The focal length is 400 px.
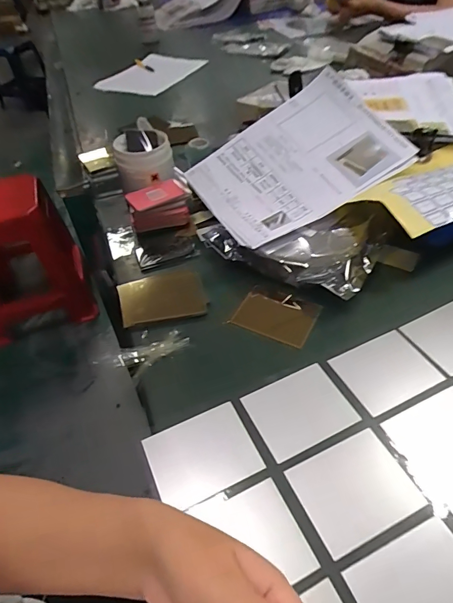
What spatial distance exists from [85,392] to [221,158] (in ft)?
3.20

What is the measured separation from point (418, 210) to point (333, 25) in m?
1.40

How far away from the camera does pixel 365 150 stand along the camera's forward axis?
59.6 cm

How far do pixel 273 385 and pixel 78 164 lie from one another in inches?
24.97

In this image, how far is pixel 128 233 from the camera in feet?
2.15

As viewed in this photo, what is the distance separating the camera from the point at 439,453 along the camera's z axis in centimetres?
41.0

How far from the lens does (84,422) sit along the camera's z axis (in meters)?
1.30

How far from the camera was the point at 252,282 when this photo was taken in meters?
0.55

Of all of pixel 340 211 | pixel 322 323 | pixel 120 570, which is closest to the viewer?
pixel 120 570

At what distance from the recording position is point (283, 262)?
0.53 metres

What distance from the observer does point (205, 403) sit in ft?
1.41

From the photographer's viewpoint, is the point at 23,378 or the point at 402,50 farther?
the point at 23,378

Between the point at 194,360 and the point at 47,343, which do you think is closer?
the point at 194,360

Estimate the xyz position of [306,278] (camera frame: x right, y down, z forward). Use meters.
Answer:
(0.105, -0.030, 0.525)

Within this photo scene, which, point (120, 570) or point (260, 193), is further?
point (260, 193)

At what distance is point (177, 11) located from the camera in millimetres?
1588

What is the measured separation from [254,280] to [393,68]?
697mm

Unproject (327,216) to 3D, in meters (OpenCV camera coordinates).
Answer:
(0.145, -0.121, 0.568)

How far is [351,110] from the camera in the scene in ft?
2.00

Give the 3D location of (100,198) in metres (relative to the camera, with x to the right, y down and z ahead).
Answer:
(-0.231, -0.190, 0.732)

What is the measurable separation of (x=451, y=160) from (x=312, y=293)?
34.9 centimetres

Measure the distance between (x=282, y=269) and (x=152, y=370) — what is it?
21.7 cm

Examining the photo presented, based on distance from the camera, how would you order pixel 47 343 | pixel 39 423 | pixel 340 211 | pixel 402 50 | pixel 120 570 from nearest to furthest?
pixel 120 570
pixel 340 211
pixel 402 50
pixel 39 423
pixel 47 343
